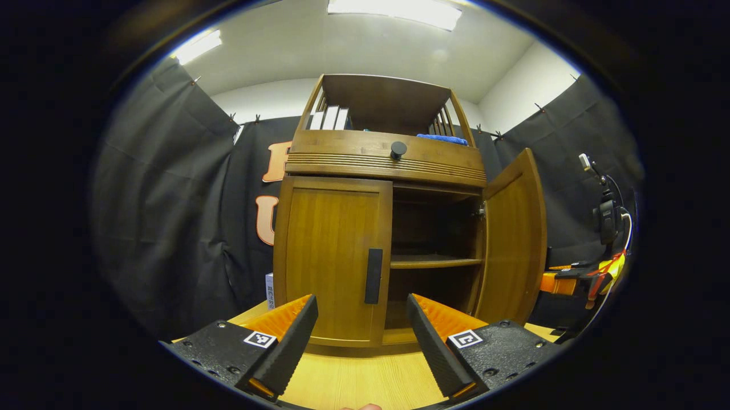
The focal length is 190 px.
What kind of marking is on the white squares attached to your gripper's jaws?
Black-and-white fiducial marker patterns

Pixel (244, 132) closer than the shoe cabinet located at (388, 165)?
nope

So how far away from us is pixel (437, 148) in this picture?
The camera sees pixel (437, 148) at a depth of 46.2 centimeters.

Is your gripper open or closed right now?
Open

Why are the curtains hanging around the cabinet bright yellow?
They aren't yellow; the curtains around the cabinet are black or dark grey.

More than 24 centimeters between the camera and pixel (282, 227)?
yep

camera to pixel (495, 165) distance pls
From the viewpoint of this photo, pixel (495, 165) is 93.3 centimeters away.

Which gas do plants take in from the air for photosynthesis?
Carbon dioxide

